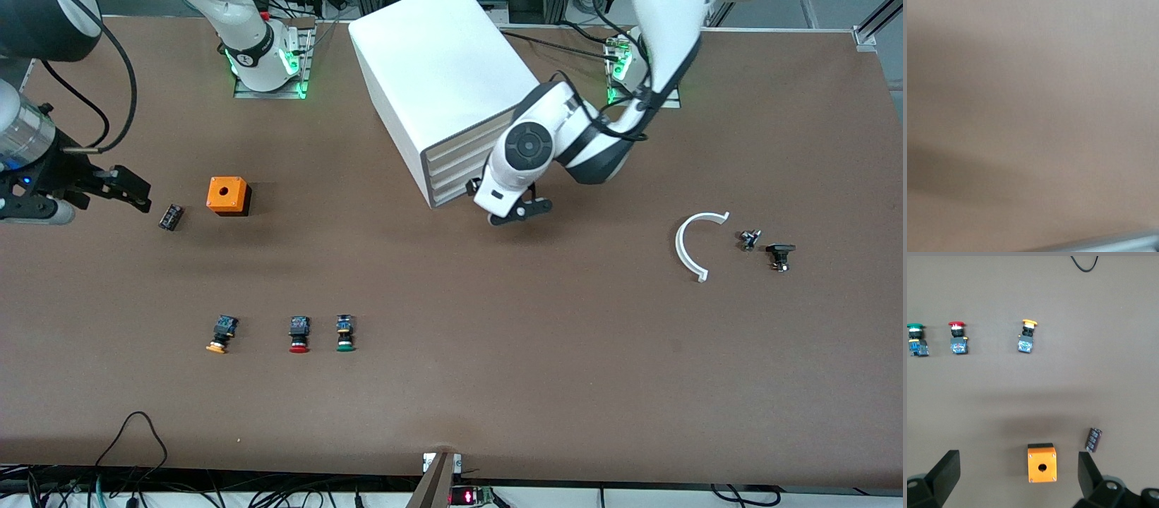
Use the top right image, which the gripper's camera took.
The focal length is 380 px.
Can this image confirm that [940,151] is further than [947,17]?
Yes

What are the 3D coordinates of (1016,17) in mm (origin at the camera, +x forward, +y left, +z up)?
(242, 11, 66)

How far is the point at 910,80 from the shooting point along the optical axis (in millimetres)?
247

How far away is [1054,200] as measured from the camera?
0.939ft

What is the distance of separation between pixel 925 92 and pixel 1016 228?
125mm

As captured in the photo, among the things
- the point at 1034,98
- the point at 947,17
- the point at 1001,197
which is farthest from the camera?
the point at 1001,197

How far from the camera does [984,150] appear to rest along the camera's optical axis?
0.268 m

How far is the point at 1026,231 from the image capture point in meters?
0.294

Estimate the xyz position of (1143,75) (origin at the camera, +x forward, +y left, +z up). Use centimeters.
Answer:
(26.1, -6.9, 3.2)

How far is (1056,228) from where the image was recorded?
0.295 m

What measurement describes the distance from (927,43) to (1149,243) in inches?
8.31

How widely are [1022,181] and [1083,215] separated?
55mm

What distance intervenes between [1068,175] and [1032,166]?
2.7 cm

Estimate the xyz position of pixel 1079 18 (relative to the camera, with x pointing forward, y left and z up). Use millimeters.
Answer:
(246, -27, 65)

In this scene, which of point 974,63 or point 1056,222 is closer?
point 974,63

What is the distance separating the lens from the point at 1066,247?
295 millimetres

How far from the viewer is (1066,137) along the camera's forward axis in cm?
27.0

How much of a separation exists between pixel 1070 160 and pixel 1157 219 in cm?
8.4

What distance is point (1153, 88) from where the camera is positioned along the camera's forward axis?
0.265m

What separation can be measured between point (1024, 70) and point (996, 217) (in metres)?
0.113

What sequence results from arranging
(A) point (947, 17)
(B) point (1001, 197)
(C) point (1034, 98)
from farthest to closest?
(B) point (1001, 197)
(C) point (1034, 98)
(A) point (947, 17)

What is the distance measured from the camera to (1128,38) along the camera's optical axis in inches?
9.95
